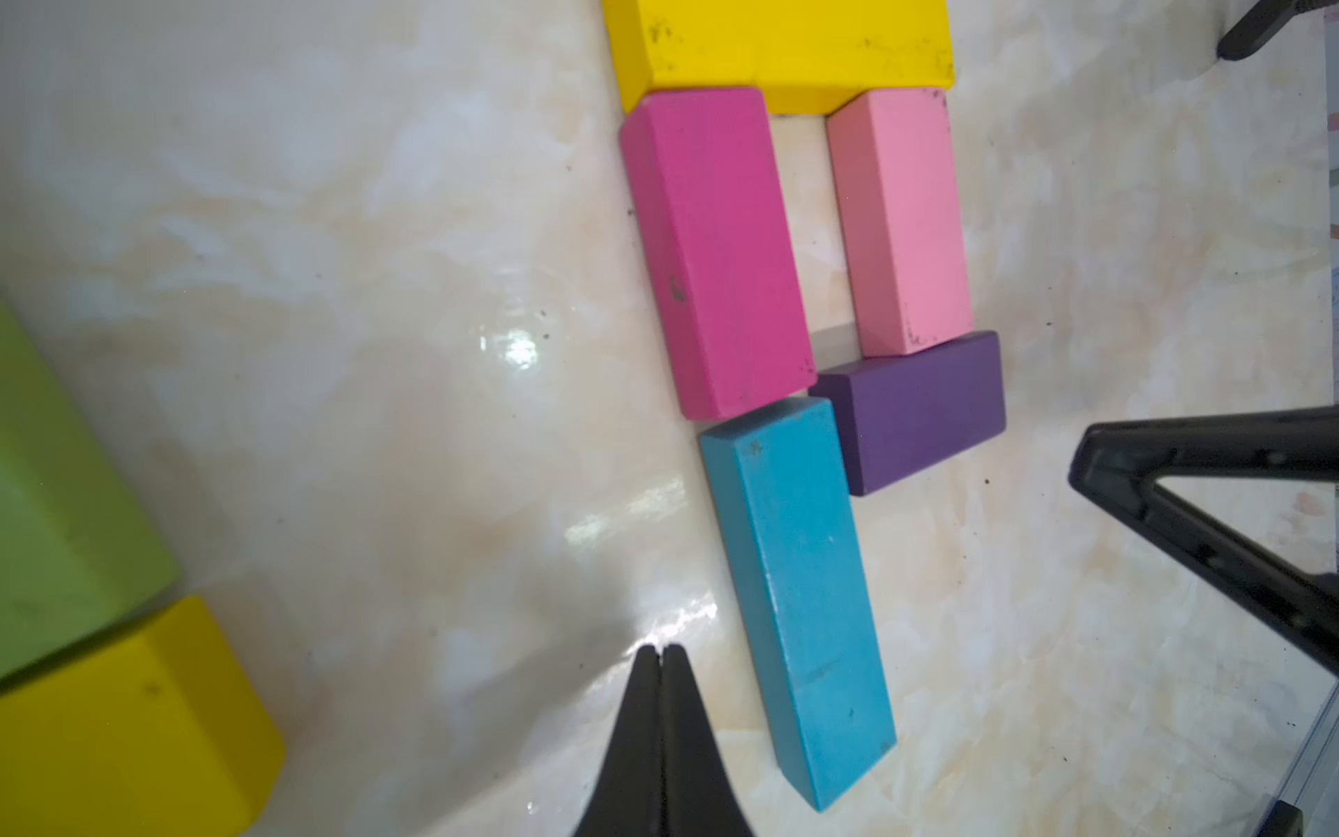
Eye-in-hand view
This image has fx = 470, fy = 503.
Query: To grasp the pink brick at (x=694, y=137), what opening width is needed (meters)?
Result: 0.031
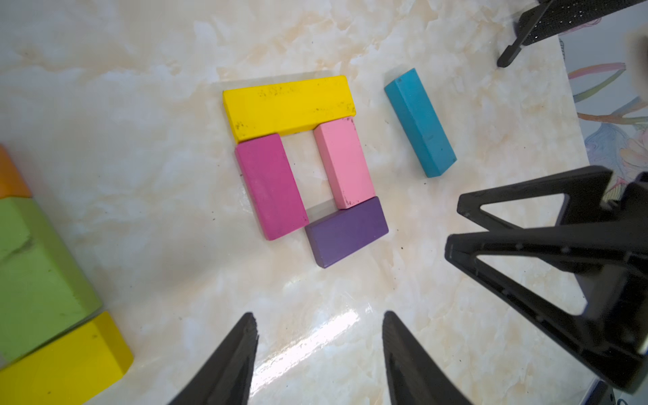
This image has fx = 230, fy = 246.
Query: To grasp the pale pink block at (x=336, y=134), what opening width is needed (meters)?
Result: 0.031
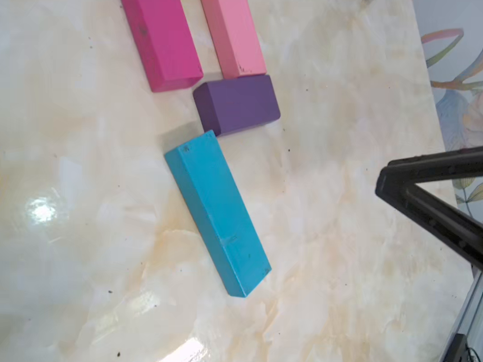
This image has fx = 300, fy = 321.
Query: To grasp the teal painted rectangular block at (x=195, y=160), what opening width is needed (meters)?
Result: 0.030
